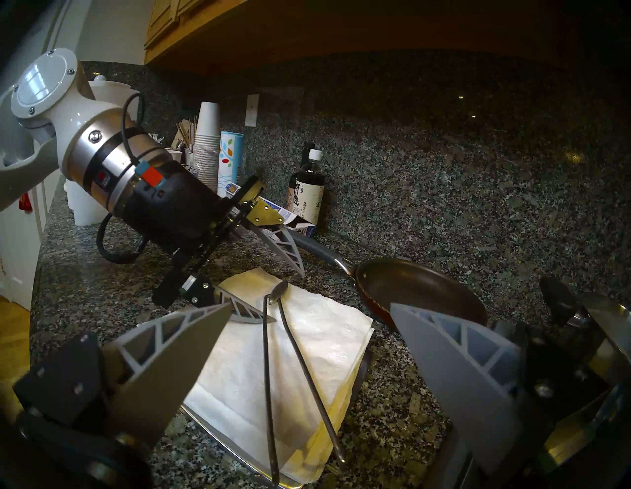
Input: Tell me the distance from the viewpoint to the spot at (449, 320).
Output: Around 8.0 centimeters.
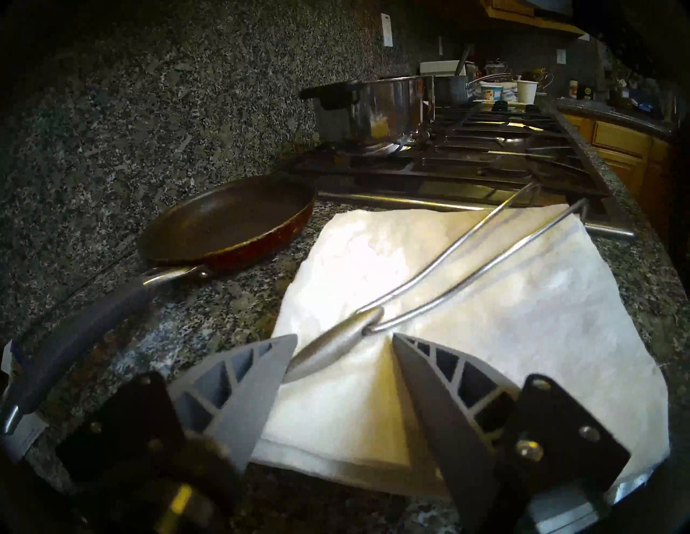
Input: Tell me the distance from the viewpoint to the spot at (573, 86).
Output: Around 138.9 centimeters.
